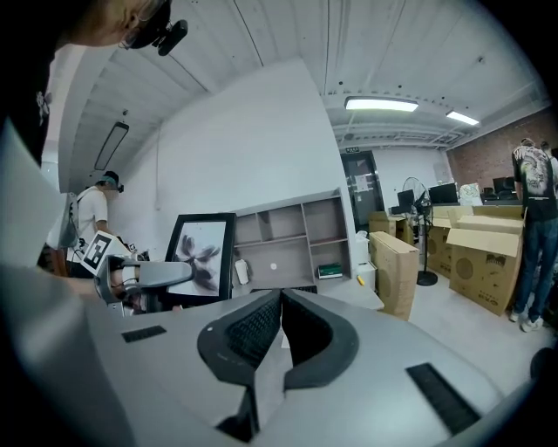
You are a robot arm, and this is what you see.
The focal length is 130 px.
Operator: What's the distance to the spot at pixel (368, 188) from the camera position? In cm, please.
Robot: Close to 318.7 centimetres.
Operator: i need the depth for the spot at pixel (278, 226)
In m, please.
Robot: It's 0.990 metres away.
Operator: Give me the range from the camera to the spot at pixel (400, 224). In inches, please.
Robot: Roughly 83.2 inches.
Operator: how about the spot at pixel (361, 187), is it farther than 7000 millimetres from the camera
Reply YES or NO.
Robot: NO
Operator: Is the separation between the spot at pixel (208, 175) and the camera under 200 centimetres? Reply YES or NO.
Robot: YES
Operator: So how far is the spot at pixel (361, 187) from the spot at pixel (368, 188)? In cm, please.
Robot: roughly 20.8 centimetres
